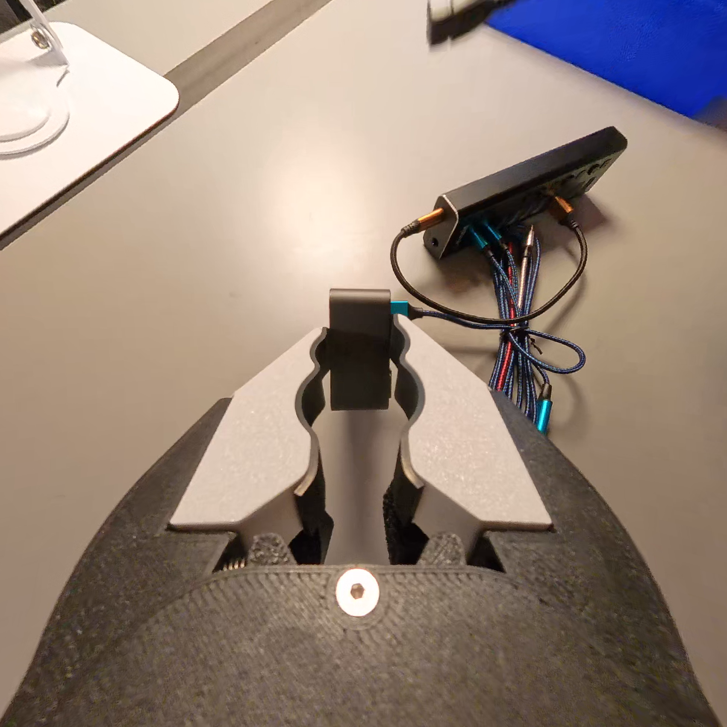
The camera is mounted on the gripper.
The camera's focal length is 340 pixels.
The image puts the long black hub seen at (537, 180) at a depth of 24.7 centimetres.
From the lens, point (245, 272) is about 25.7 centimetres away.
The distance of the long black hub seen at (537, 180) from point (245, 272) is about 22.1 centimetres.
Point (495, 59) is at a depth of 36.9 centimetres.
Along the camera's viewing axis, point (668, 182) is 33.1 centimetres out.
